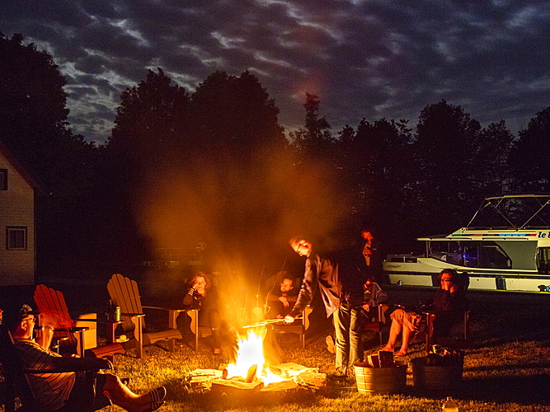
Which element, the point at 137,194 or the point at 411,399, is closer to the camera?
the point at 411,399

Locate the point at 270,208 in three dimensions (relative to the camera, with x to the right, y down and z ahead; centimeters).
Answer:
(-24, 12, 3719)

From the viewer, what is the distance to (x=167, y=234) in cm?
3877

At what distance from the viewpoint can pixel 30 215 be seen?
26367 mm

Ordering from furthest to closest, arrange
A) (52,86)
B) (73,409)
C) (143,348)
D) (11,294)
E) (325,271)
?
(52,86) > (11,294) > (143,348) > (325,271) > (73,409)

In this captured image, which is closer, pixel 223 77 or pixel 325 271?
pixel 325 271

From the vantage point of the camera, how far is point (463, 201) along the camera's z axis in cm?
4127

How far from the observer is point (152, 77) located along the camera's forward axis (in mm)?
48877

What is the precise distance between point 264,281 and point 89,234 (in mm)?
29125

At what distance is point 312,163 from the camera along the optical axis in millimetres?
39744

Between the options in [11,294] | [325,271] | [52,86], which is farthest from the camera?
[52,86]

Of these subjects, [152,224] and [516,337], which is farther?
[152,224]

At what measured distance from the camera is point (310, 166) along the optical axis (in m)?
39.6

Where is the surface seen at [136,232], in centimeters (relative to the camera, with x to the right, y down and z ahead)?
(-835, 162, 3832)

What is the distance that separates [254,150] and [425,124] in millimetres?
12441

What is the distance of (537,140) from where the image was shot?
4100 cm

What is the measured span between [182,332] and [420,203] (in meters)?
32.6

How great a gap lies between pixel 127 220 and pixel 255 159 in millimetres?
8659

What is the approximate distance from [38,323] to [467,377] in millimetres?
5462

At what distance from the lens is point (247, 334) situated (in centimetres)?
771

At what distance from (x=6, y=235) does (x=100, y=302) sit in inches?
407

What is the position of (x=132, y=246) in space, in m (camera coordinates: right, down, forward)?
(-8.64, 2.47, 38.53)

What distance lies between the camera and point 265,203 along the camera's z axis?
123ft
